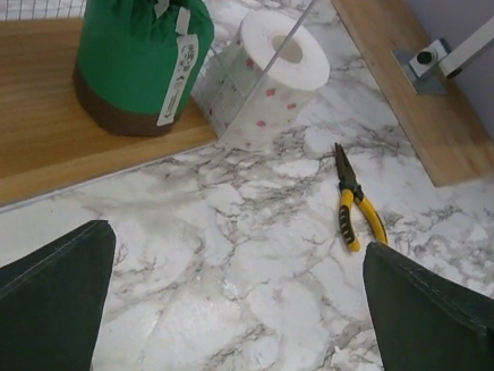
Suppose the frame gets spun around a half turn. Would the white roll @ (245, 124) then be to the right or left of the green roll @ (147, 36)? left
Should someone behind the camera, looking the same way, grab the green roll @ (147, 36) with their right or left hand to avoid reaching across their body? left
